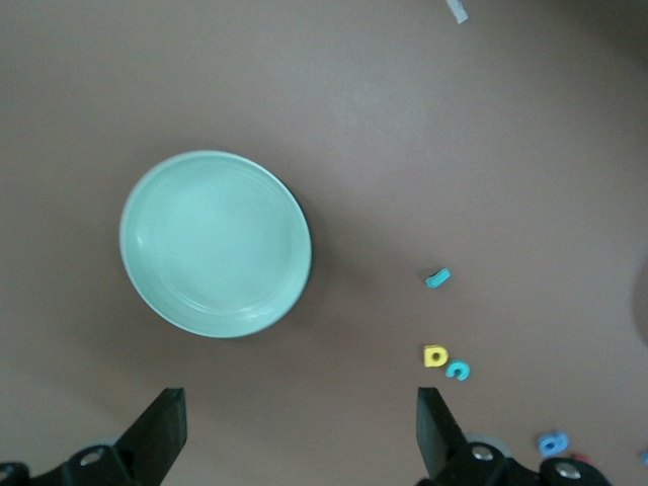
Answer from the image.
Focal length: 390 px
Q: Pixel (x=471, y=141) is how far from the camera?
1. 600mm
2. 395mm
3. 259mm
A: 2.
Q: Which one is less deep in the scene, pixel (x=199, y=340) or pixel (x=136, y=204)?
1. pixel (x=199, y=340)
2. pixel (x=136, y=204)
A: 2.
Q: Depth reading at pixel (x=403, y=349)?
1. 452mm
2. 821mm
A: 1.
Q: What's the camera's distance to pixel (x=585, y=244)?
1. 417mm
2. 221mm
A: 1.
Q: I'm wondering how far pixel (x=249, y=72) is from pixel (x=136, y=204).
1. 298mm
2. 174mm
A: 2.
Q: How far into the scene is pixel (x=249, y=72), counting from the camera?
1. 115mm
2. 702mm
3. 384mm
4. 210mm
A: 3.
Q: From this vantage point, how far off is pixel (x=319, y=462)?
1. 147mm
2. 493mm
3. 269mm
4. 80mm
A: 2.
